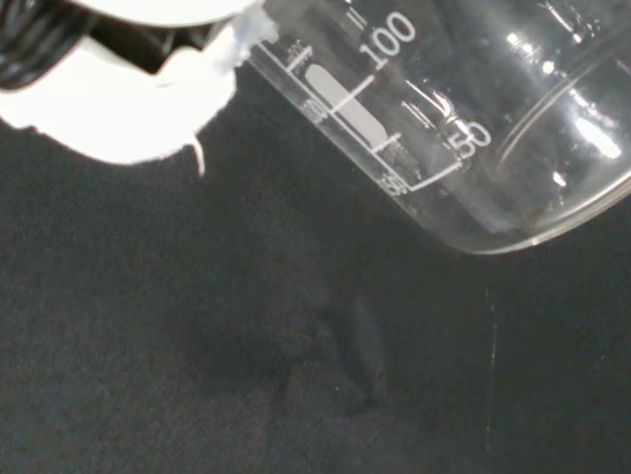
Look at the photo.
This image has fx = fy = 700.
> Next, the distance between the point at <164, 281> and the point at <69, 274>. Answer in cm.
3.3 centimetres.
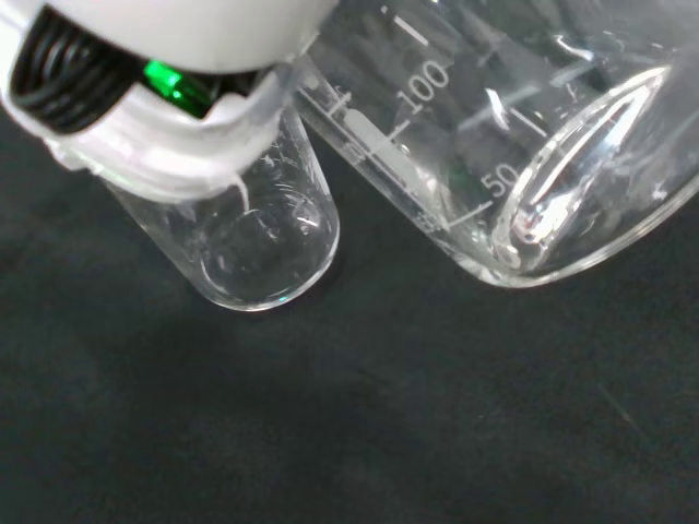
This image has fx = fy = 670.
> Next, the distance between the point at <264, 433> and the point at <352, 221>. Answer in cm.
8.9 centimetres.
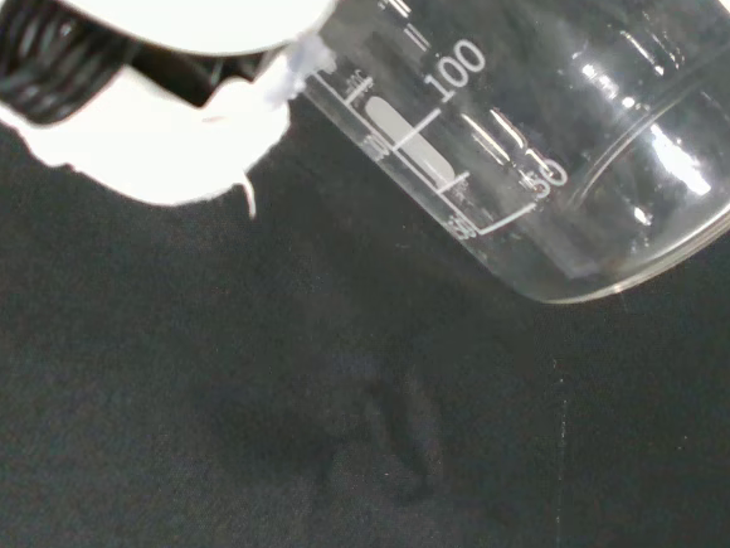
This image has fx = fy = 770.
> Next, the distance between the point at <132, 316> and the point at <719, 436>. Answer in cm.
22.1 centimetres.
